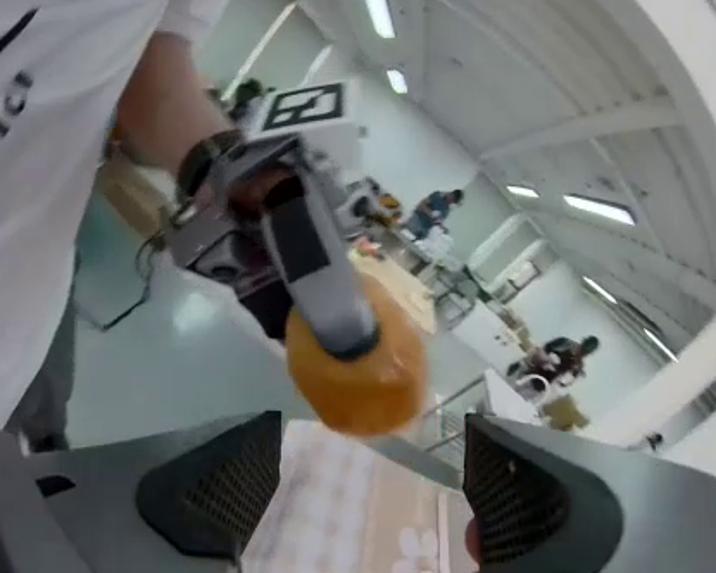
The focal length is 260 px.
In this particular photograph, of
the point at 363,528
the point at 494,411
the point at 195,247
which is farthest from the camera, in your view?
the point at 494,411

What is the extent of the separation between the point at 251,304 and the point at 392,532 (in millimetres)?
600

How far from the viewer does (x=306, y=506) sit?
1.316ft

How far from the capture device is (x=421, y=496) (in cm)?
54.6

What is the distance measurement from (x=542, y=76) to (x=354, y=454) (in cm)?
283.8

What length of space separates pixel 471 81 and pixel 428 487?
3.732 metres

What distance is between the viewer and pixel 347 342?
0.104 metres

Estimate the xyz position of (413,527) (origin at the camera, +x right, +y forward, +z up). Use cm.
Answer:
(12.8, 46.6, -55.7)

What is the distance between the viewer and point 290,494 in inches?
16.02

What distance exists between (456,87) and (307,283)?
4.038 m

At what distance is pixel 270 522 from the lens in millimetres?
349

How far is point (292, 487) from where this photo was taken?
41.9cm

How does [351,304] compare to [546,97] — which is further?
[546,97]

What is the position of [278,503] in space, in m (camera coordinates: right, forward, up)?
(-0.146, 0.384, -0.397)

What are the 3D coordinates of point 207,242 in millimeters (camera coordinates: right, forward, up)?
(-92, 145, 27)

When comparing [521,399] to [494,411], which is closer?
[494,411]

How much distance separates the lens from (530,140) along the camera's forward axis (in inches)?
98.82

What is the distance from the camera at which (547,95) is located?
171.3 cm

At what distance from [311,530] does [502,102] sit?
3716mm

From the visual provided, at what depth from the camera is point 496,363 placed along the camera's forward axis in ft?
14.137

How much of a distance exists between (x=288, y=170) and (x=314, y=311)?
3.79 inches

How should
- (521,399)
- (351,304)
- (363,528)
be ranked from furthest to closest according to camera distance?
1. (521,399)
2. (363,528)
3. (351,304)

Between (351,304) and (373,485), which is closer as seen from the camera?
(351,304)
